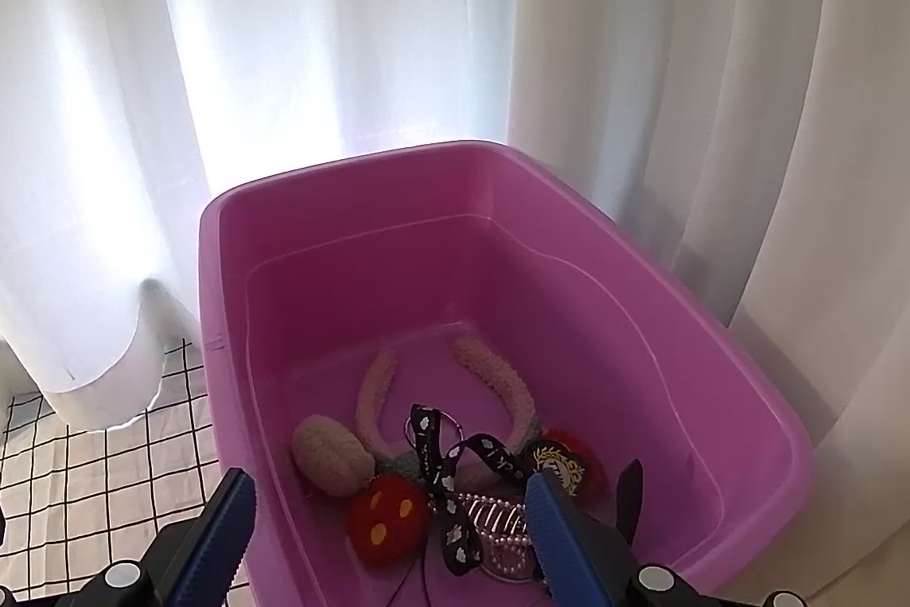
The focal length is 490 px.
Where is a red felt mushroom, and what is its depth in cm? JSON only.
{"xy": [389, 523], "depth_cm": 32.7}
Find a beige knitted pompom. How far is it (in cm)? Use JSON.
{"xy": [329, 455], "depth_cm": 33.7}
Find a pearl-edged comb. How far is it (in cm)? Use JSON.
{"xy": [500, 527], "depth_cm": 31.5}
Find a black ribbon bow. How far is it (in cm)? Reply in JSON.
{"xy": [443, 482], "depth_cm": 33.1}
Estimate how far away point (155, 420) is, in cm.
43.7
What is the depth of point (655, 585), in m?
0.070
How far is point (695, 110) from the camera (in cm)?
28.8
